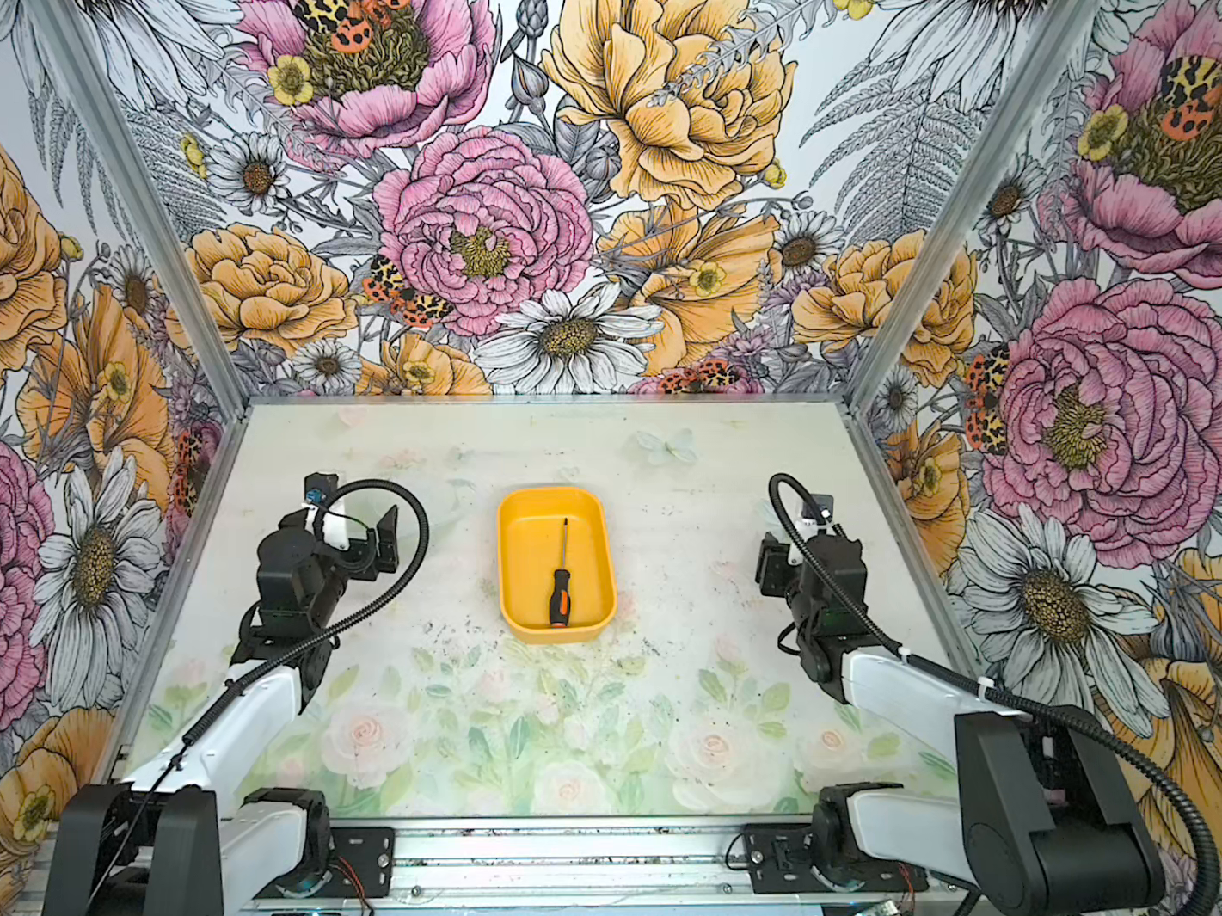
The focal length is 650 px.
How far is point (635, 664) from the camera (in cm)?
91.2
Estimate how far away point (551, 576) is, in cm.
98.5
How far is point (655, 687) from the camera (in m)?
0.885
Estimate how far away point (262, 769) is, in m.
0.822
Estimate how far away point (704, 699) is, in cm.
88.1
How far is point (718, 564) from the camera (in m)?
1.013
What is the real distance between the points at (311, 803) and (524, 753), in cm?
27.5
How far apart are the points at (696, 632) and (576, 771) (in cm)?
26.1
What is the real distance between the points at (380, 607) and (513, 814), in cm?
35.9
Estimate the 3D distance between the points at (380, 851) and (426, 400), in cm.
77.6
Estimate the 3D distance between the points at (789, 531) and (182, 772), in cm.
55.8
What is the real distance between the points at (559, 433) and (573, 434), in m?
0.026
